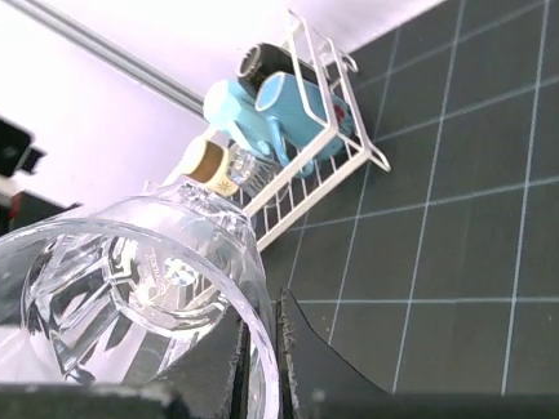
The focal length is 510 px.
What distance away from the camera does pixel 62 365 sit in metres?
0.157

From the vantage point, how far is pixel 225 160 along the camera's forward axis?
0.792 meters

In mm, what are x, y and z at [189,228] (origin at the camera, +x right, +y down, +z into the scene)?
(-24, 5, 133)

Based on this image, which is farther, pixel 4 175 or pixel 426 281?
pixel 426 281

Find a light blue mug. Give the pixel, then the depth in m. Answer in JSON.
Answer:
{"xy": [279, 112], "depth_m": 0.598}

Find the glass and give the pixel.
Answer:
[111, 295]

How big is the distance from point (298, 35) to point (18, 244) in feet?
2.246

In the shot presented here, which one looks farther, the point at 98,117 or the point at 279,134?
the point at 98,117

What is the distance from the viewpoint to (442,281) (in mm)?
483

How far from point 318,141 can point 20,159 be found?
0.299m

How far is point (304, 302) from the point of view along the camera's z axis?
638 millimetres

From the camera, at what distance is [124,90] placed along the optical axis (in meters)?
0.985

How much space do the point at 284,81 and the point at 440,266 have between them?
273 millimetres

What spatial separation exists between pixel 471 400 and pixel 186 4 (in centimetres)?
87.2

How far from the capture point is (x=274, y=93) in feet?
1.955

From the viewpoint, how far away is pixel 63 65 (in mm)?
922

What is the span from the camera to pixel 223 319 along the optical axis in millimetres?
116

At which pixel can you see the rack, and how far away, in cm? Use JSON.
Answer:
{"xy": [331, 121], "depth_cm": 55.4}

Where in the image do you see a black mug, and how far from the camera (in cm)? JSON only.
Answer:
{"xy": [262, 61], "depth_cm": 66.1}

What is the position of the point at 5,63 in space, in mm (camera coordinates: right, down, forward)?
(-465, -247, 861)

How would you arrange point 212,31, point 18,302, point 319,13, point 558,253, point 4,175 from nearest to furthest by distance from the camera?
point 18,302, point 4,175, point 558,253, point 319,13, point 212,31
